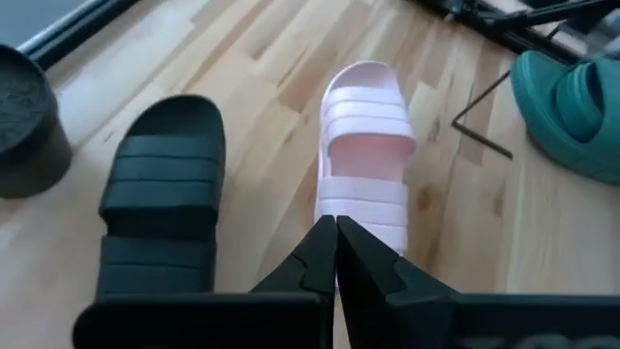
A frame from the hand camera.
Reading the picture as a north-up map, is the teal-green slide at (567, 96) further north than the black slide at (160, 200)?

yes

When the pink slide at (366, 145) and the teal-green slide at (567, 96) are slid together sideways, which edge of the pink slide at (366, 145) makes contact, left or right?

right

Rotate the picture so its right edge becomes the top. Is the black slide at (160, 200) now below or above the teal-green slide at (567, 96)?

below

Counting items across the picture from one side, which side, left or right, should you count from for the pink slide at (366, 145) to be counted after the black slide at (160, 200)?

left

